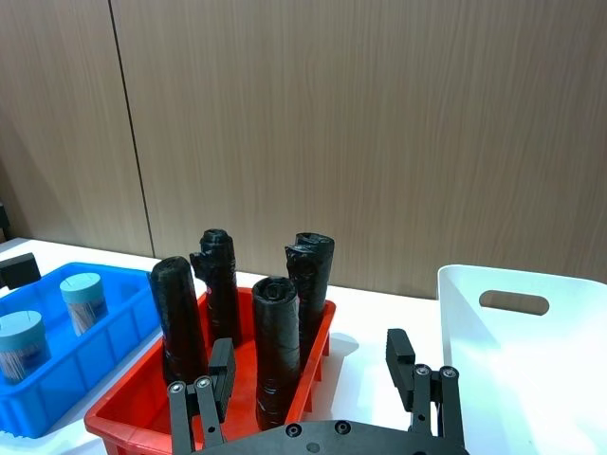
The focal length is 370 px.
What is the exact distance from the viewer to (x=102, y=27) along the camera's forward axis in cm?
62.2

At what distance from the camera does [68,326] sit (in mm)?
553

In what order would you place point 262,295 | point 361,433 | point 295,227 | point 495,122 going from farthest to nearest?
point 295,227
point 495,122
point 262,295
point 361,433

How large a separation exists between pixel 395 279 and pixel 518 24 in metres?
0.391

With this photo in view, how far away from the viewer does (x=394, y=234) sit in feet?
1.955

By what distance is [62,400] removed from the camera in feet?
1.290

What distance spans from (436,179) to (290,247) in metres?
0.257

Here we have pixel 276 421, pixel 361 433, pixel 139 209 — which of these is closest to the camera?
pixel 361 433

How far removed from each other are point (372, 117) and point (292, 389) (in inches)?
15.07

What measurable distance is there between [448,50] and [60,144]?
723 mm

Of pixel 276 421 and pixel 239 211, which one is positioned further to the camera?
pixel 239 211

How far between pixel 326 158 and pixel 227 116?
0.180m

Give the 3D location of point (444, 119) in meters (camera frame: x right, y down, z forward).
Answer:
(0.197, -0.150, 0.514)

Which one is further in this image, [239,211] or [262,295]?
[239,211]

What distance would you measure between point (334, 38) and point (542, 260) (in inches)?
17.23

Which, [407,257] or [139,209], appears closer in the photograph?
[407,257]

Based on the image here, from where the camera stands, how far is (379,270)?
62.6 cm

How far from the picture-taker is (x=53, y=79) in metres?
0.689

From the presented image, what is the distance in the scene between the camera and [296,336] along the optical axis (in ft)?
1.125

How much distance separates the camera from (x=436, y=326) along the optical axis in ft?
1.791

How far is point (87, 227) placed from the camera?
31.35 inches

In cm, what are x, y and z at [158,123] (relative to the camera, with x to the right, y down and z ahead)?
(-25.2, -18.4, 65.6)

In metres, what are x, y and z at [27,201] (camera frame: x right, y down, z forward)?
(-0.613, -0.059, 0.826)
